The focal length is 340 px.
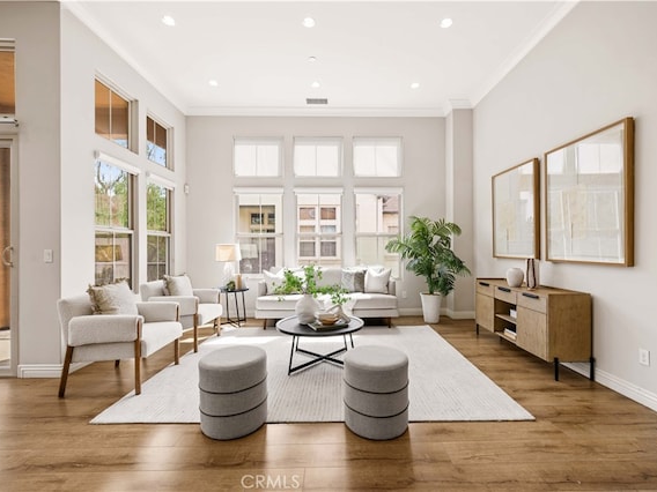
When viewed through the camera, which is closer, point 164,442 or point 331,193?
point 164,442

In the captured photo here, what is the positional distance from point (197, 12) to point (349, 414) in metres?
3.96

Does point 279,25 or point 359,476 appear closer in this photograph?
point 359,476

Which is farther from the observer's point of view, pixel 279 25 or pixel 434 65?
pixel 434 65

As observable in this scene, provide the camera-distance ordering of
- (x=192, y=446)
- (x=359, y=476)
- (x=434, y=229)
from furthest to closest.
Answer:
1. (x=434, y=229)
2. (x=192, y=446)
3. (x=359, y=476)

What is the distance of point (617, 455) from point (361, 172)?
4995 mm

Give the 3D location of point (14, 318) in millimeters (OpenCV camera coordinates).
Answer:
(-2942, 679, 3318)

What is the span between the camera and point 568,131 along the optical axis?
10.7 feet

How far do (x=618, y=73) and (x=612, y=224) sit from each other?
1241mm

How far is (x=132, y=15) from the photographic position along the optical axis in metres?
3.59

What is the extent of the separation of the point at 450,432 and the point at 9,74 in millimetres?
4982

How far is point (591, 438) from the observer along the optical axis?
2.09 metres

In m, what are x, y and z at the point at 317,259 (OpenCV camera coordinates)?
(-0.19, 0.24, 6.08)

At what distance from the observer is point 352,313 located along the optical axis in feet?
16.6

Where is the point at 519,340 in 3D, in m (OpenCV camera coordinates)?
(1.95, 0.96, 3.40)

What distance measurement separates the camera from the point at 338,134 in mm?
6048

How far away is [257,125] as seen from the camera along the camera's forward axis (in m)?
6.04

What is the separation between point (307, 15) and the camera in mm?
3507

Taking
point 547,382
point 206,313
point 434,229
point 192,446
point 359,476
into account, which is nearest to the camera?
point 359,476

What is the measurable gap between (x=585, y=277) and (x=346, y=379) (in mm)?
2471

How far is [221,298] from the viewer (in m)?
5.98

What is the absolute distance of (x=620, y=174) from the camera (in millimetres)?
2636

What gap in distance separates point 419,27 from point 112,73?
3.54 meters
